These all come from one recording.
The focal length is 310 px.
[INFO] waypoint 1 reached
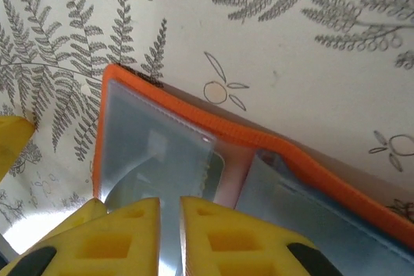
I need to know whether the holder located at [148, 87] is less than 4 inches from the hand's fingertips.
Yes.
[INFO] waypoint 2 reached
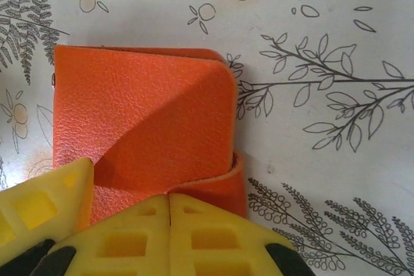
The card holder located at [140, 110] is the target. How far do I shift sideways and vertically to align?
0.4 inches to the left, 1.0 inches up.
